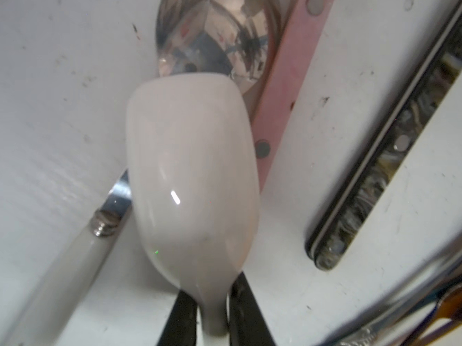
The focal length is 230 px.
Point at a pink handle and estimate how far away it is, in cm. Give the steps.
Location: (295, 63)
Opposite edges: (275, 61), (306, 73)
Apparent size = sqrt((306 - 275)^2 + (73 - 61)^2) = 33 px
Physical size ≈ 1.2 cm
Depth = focal length * physical size / apparent size = 230 * 1.2 / 33 = 8.4 cm
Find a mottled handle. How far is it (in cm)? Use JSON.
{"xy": [402, 139], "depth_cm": 9.0}
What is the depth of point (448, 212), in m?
0.116
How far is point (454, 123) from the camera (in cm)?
10.5
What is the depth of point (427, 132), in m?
0.103
